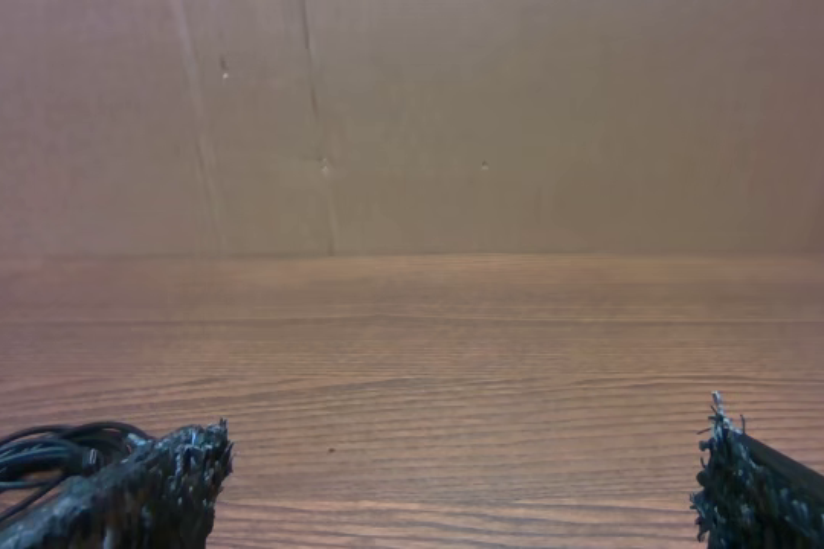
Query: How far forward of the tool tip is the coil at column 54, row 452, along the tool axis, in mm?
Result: 162
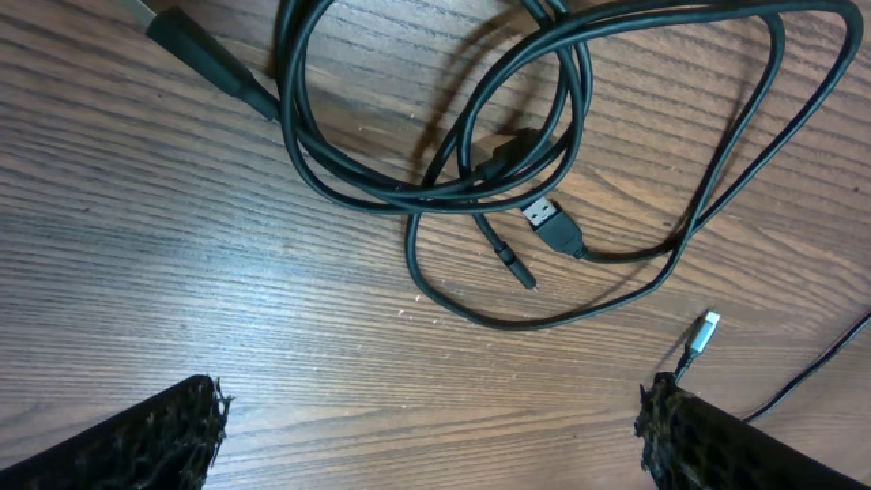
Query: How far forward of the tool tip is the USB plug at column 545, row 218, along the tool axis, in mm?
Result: 113
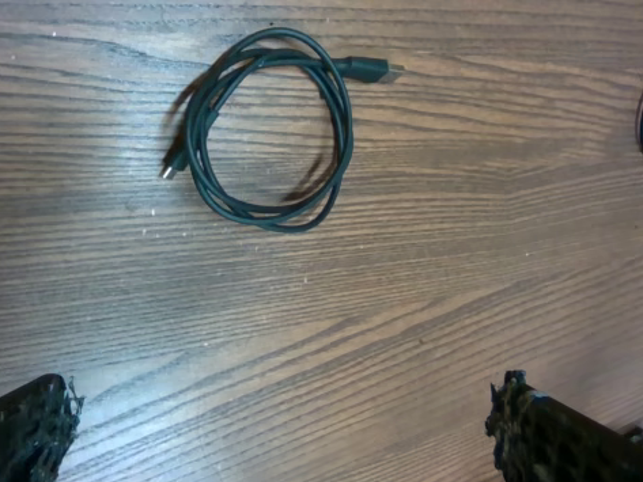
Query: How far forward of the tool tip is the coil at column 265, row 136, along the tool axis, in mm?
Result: 168
